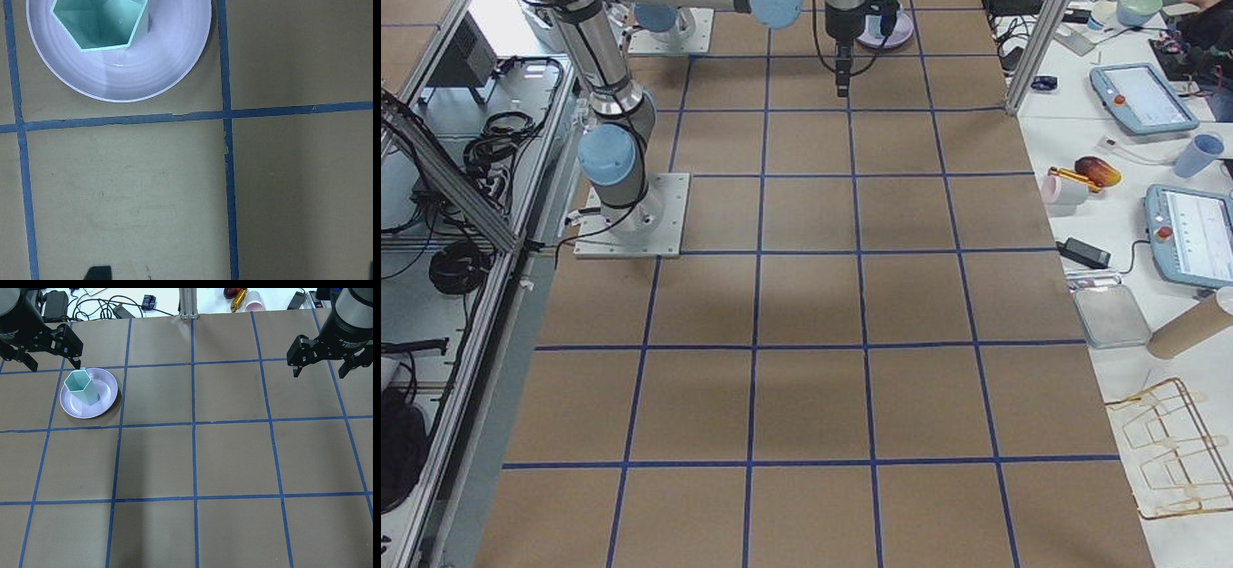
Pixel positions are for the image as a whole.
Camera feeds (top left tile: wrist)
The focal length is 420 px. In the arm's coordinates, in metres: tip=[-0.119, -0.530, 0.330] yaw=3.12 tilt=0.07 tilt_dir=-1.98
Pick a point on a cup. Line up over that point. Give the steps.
Cup: pixel (100, 3)
Spot straight below the gripper: (211, 156)
Gap right in the image ~ -0.122 m
Gap up in the image ~ 0.174 m
Image right, in the arm's axes = (cos(yaw), sin(yaw)) = (cos(3.12), sin(3.12)) = (-1.000, 0.022)
Image up, in the arm's axes = (-sin(yaw), cos(yaw)) = (-0.022, -1.000)
Move = gap right * image right + gap up * image up = -0.122 * (-1.000, 0.022) + 0.174 * (-0.022, -1.000) = (0.118, -0.177) m
Target = tip + move = (-0.119, -0.530) + (0.118, -0.177) = (-0.001, -0.707) m
Distance to move = sqrt(0.118**2 + (-0.177)**2) = 0.213 m
Lined up already (within 0.02 m)? 0.213 >= 0.02, so no
